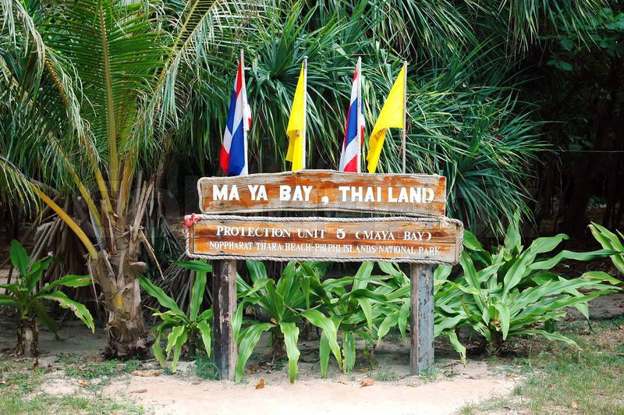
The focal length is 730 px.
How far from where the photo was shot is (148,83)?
19.4 ft

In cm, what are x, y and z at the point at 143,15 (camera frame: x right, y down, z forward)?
(-131, -149, 571)

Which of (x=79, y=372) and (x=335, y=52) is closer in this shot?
(x=79, y=372)

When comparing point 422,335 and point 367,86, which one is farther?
point 367,86

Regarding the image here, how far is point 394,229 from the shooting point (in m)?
6.03

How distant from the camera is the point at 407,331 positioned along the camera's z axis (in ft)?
25.3

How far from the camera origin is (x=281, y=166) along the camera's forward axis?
8.19 m

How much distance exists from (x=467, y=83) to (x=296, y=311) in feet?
13.5

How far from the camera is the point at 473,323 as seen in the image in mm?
6562

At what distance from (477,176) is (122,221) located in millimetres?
4033

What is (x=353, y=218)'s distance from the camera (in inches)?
239

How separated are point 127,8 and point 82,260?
136 inches

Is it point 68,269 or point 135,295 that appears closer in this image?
point 135,295

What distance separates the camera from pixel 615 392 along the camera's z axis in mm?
5582

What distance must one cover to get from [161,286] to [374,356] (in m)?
2.78

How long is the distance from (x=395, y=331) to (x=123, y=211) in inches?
120

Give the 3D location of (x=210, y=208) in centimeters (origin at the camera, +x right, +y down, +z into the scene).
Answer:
(-86, 1, 618)

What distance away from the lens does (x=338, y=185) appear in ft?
19.9

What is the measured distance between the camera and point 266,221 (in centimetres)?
609

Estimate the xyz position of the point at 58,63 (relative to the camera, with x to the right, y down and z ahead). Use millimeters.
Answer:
(-1876, -1064, 5426)

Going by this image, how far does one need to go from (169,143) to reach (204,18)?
1.68 meters
